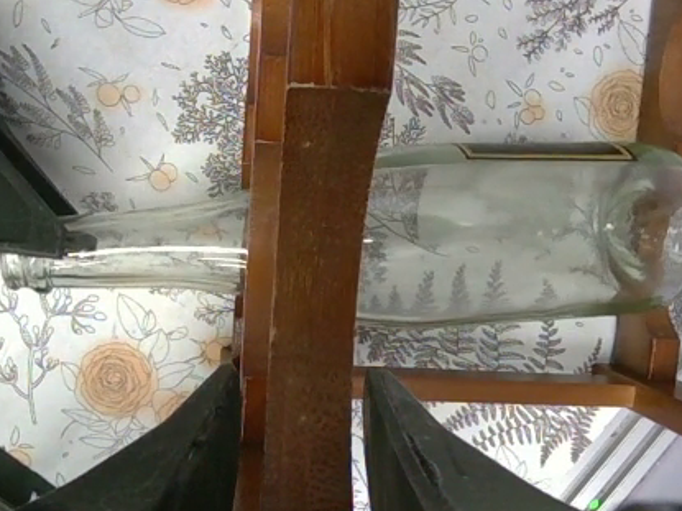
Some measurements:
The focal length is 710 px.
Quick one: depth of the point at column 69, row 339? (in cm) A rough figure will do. 35 cm
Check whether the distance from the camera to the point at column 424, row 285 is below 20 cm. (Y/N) N
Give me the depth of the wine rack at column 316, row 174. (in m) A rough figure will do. 0.12 m
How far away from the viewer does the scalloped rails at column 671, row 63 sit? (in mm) 374 mm
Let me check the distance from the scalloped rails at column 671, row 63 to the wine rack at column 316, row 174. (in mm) 320 mm
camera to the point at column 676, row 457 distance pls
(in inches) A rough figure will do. 16 in
